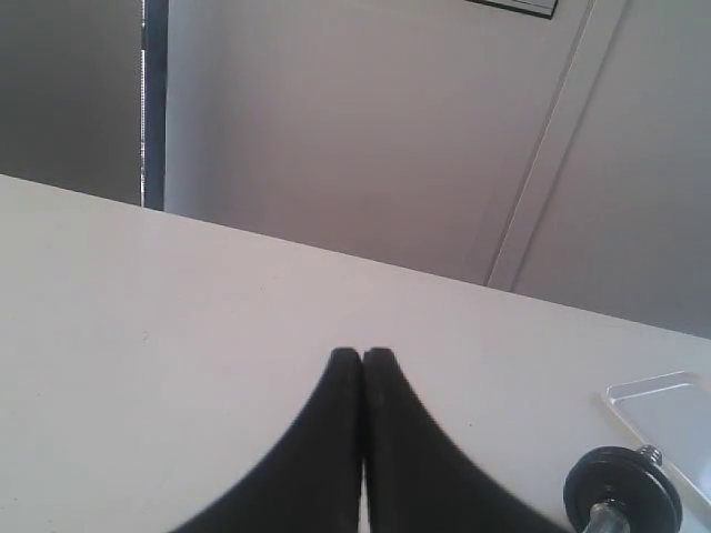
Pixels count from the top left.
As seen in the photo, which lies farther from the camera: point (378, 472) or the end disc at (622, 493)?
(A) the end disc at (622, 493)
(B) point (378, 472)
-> A
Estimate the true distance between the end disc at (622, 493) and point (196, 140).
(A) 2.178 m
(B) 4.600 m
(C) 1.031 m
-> C
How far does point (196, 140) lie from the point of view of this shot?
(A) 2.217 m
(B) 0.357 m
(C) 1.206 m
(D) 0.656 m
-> C
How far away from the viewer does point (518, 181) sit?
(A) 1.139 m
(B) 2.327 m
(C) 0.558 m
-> A
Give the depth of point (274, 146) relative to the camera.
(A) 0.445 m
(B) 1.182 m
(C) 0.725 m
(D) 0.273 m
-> B
